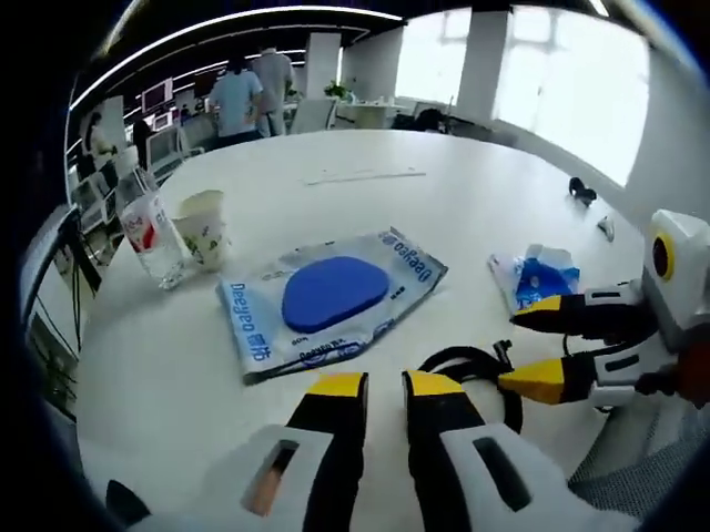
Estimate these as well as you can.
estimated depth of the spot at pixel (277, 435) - 0.053 meters.
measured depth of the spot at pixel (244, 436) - 0.123 meters.
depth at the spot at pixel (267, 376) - 0.164 meters.
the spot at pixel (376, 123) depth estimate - 2.998 meters.
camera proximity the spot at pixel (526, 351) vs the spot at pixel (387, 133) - The spot at pixel (526, 351).
